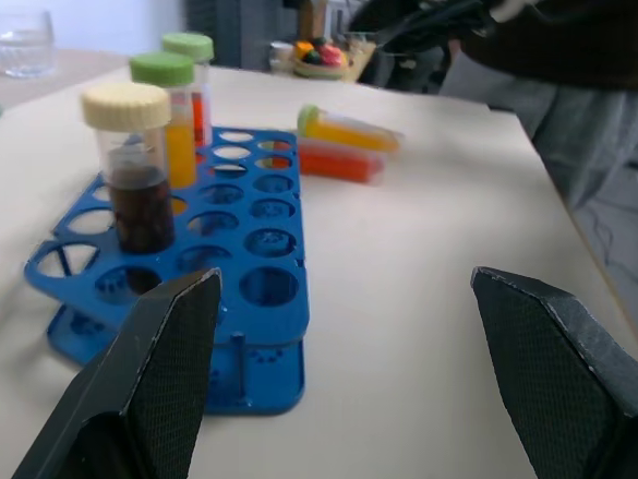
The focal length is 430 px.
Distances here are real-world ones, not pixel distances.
**Question:** Compute the norm of the vector from the spot at (486, 187) to the spot at (109, 132). No need to be exact.
**Answer:** 35 cm

**Question:** Taking depth into account, what's the distance between the spot at (372, 241) and the spot at (164, 244)? No need to be exact.
**Answer:** 16 cm

**Question:** camera to the spot at (164, 244) distance pls
No need to be exact.
**Answer:** 21 cm

**Question:** Compute the depth of the spot at (292, 135) in camera coordinates. No need to be exact.
**Answer:** 36 cm

**Question:** Say whether the spot at (119, 180) is located less than 7 cm from the camera that shot this. Write 1 for yes and 0 for no.
**Answer:** 0

**Question:** From the camera's point of view, which is nearer: the spot at (109, 132) or the spot at (372, 241)?
**Answer:** The spot at (109, 132)

**Question:** Under 30 cm from the camera, the spot at (486, 187)? Write 1 for yes and 0 for no.
**Answer:** 0

**Question:** Give me the range from the camera to the spot at (543, 431). No need to be exact.
**Answer:** 7 cm

